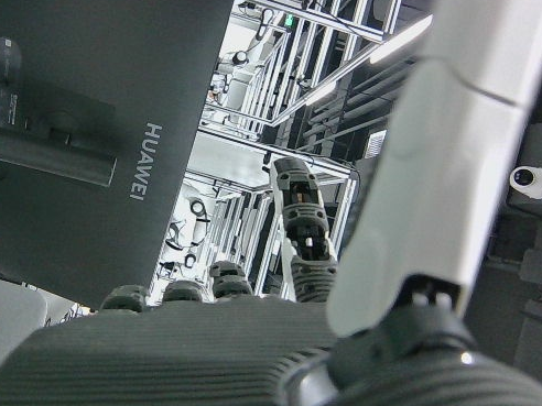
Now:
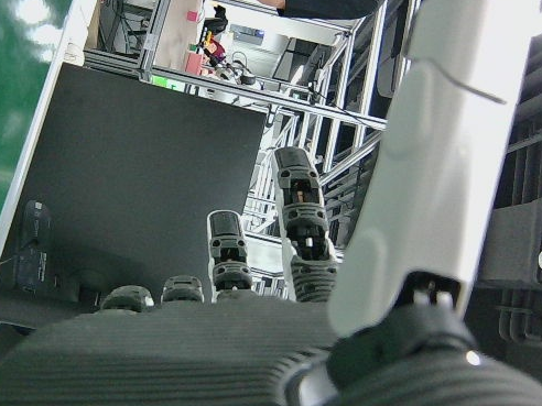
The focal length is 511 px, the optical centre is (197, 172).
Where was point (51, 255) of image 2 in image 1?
[22, 97]
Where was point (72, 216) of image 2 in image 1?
[43, 54]
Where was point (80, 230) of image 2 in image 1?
[52, 70]
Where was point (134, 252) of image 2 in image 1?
[107, 95]
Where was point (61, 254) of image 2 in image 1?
[32, 96]
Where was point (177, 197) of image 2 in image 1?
[153, 36]
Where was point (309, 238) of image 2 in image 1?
on the gripper
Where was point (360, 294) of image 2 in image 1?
on the gripper
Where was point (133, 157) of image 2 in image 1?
out of view
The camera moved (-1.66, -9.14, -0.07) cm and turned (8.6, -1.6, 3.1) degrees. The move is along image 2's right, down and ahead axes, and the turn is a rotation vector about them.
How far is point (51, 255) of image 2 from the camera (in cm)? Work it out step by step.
Same point in image 1: (22, 97)
Lens distortion: small
Without the rotation = (22, 97) rotated by (-8.6, 1.6, -3.1) degrees = (38, 184)
Disparity in y = 184 − 255 = -71 px
Pixels from centre = 184 − 172 = 12 px
Depth = (focal length × move down − pixels from centre × move ahead) ÷ disparity = (511 × (-9.14) − 12 × (-0.07)) ÷ (-71) = (-4670.54 − (-0.84)) ÷ (-71) = -4669.7 ÷ (-71) = 65.8 cm
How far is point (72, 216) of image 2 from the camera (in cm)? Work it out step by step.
Same point in image 1: (43, 54)
Lens distortion: small
Without the rotation = (43, 54) rotated by (-8.6, 1.6, -3.1) degrees = (58, 141)
Disparity in y = 141 − 216 = -75 px
Pixels from centre = 141 − 172 = -31 px
Depth = (focal length × move down − pixels from centre × move ahead) ÷ disparity = (511 × (-9.14) − (-31) × (-0.07)) ÷ (-75) = (-4670.54 − 2.17) ÷ (-75) = -4672.71 ÷ (-75) = 62.3 cm
